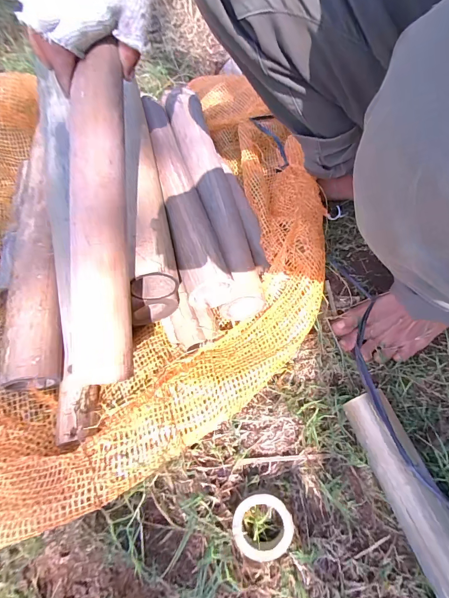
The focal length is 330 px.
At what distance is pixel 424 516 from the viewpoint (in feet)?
1.079

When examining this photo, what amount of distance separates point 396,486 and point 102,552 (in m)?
0.336

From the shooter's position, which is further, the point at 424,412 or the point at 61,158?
the point at 61,158

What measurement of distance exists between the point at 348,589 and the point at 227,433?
200 millimetres

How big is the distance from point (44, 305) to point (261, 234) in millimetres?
321

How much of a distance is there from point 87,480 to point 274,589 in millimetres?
230

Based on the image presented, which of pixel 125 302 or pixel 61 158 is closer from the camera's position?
pixel 125 302

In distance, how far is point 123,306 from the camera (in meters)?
0.333

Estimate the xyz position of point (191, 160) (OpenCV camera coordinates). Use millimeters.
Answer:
(-51, -230, 538)

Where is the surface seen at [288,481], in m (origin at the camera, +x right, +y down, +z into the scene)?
(0.081, 0.222, 0.414)

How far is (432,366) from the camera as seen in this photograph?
1.412ft

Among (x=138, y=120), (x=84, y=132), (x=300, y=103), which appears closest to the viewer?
(x=84, y=132)

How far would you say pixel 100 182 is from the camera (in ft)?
1.070

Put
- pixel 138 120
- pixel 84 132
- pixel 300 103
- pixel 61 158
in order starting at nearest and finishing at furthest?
pixel 84 132 < pixel 300 103 < pixel 61 158 < pixel 138 120

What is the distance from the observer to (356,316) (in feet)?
1.561

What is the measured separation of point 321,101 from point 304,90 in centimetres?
3.3

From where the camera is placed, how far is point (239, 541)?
0.365 meters

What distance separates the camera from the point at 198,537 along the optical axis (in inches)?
15.80

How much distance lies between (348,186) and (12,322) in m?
0.547

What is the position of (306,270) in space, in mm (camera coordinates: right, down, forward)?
(116, -41, 448)

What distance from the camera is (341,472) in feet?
1.333

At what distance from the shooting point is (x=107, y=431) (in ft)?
1.345

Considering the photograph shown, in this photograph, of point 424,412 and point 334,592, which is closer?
point 334,592
